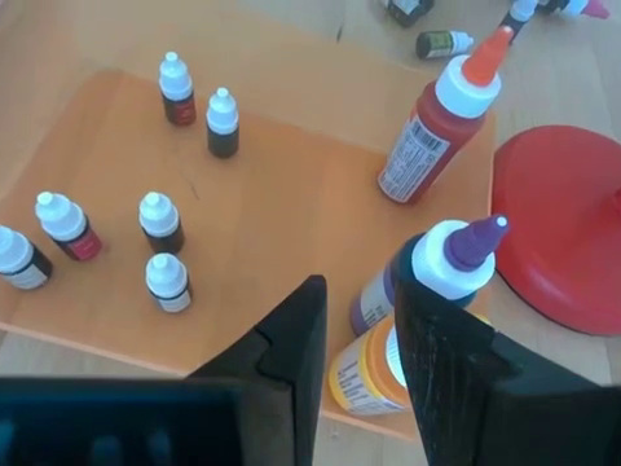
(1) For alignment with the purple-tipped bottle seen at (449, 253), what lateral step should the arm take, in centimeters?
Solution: 3.3 cm to the right
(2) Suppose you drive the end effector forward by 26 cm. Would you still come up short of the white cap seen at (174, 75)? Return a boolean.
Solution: False
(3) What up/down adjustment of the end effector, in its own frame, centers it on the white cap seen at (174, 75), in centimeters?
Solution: 5.5 cm up
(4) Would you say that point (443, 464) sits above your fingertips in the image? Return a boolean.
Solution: False
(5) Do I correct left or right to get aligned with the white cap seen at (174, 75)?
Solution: Left
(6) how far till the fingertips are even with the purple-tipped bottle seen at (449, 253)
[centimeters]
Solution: 3.6 cm
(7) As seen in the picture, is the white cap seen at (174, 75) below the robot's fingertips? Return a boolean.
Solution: False
